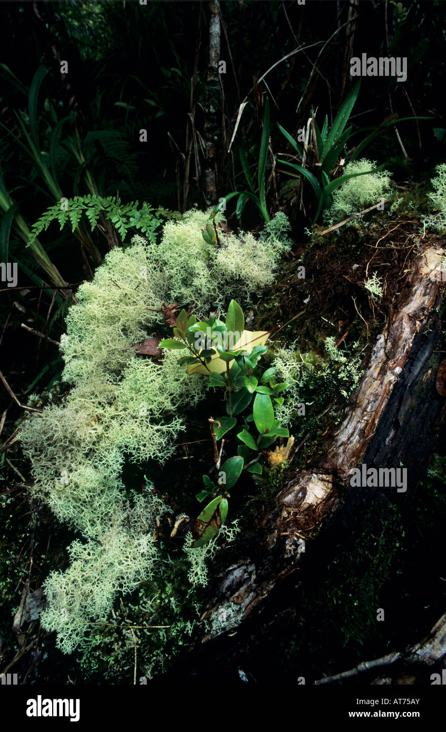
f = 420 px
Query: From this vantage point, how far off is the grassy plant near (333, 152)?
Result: about 54.9 centimeters
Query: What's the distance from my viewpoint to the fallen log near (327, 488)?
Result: about 41.1 centimeters
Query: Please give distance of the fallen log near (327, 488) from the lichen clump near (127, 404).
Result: about 24.9 centimeters
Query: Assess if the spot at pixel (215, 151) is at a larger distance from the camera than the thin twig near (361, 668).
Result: yes
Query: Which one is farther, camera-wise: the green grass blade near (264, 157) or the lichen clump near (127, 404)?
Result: the green grass blade
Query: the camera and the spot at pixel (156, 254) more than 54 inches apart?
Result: no
